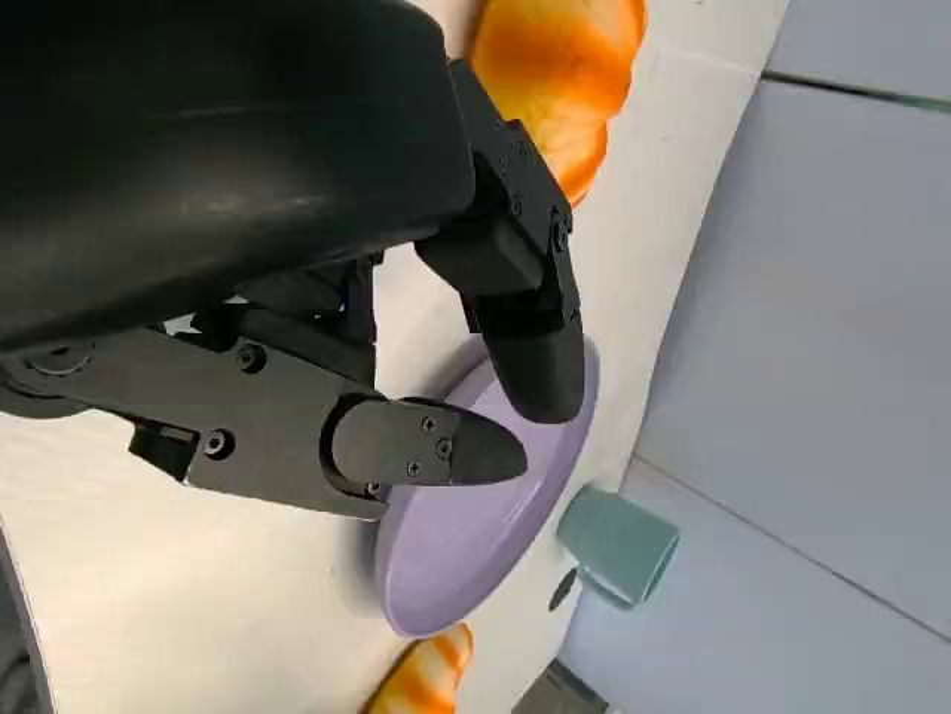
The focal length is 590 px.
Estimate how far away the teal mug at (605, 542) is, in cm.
49.6
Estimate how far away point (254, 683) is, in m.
0.263
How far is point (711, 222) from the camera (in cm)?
51.0
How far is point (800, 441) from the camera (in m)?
0.517
